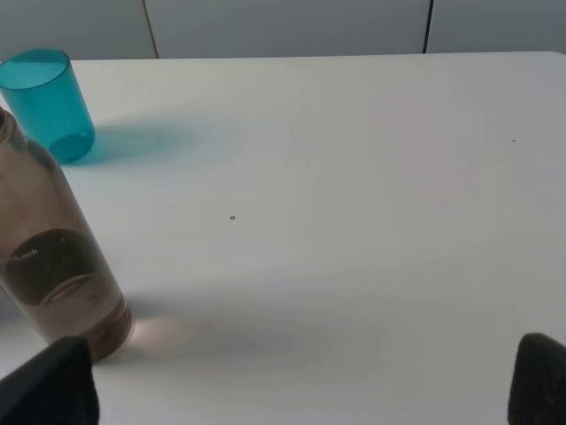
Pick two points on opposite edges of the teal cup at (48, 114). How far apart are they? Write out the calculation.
Physical size ≈ 11.6 cm
Edge pixels: (25, 52), (67, 163)
Size in the image = √((67 - 25)² + (163 - 52)²) = 119 px
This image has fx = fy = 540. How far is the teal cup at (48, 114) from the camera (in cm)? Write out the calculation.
Depth = focal length × physical size / size in the image = 540 × 11.6 / 119 = 52.6 cm
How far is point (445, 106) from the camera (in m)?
0.572
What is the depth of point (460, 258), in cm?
44.4
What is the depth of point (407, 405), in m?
0.367
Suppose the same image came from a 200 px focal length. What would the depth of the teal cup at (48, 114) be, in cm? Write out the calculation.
Depth = focal length × physical size / size in the image = 200 × 11.6 / 119 = 19.5 cm
